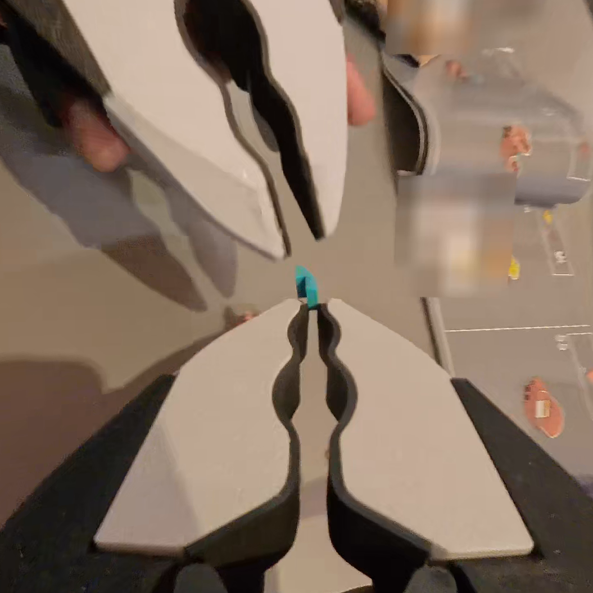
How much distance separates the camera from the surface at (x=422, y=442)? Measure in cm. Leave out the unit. 7.8
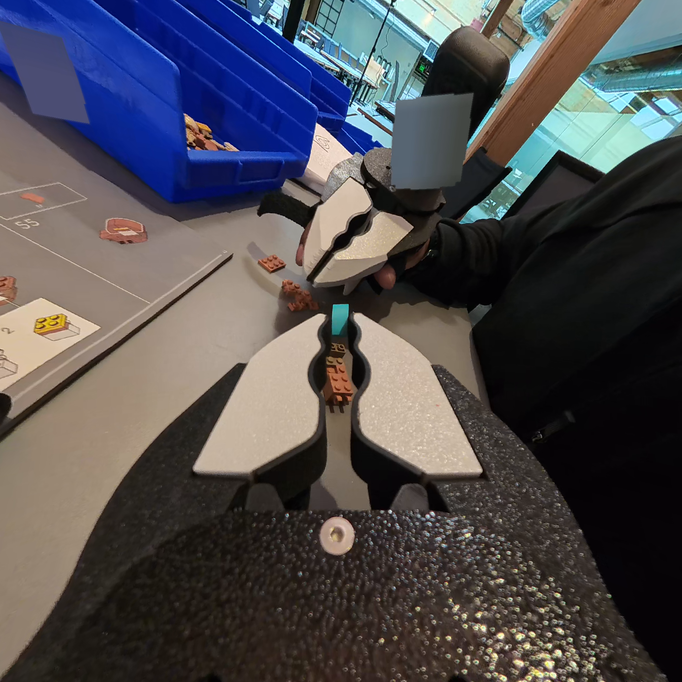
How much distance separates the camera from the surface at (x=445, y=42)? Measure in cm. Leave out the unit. 16.6
